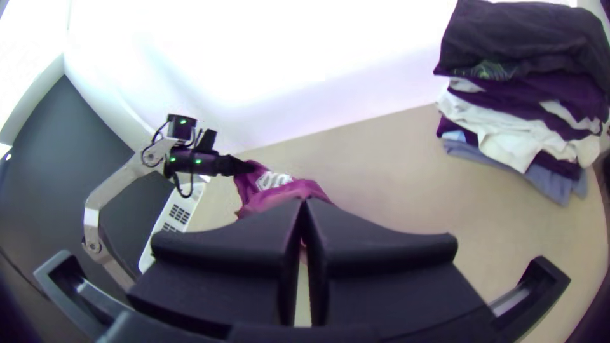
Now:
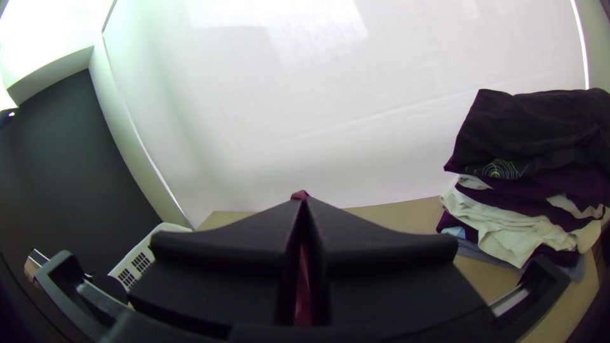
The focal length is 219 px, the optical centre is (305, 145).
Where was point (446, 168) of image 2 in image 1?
[435, 72]
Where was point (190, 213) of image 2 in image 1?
hidden
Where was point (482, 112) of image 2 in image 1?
[464, 17]
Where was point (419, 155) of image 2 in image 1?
[409, 63]
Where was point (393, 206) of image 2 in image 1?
[391, 116]
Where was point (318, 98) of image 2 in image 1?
[298, 23]
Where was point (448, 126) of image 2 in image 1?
[434, 33]
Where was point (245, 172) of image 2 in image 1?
[243, 111]
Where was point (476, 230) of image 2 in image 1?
[475, 134]
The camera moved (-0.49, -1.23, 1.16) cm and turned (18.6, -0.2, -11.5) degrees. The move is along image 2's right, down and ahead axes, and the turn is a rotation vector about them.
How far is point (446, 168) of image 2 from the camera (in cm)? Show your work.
Match in image 1: (435, 72)
Lens distortion: too large to triangulate
Depth: about 29.6 cm
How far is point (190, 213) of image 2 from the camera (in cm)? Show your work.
Match in image 1: hidden, so can't triangulate
Depth: about 109.8 cm
